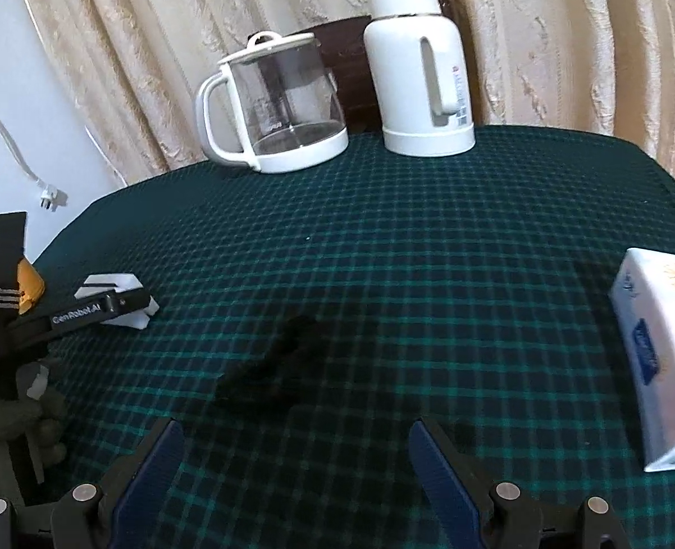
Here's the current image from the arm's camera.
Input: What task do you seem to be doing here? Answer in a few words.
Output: Possibly picking up a dark object
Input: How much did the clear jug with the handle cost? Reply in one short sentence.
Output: I can't tell its price from the photo.
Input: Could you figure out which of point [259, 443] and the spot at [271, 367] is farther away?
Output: The spot at [271, 367].
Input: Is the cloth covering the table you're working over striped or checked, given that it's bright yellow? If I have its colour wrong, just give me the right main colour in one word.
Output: Green
